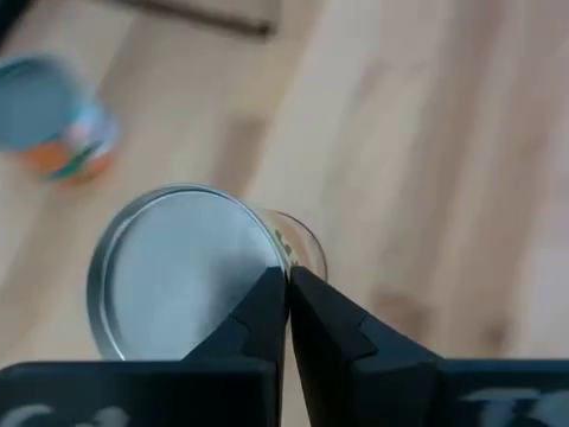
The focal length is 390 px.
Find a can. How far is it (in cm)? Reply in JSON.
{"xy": [31, 112], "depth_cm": 23.7}
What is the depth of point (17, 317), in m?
0.249
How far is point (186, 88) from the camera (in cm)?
28.9
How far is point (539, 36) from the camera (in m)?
0.277
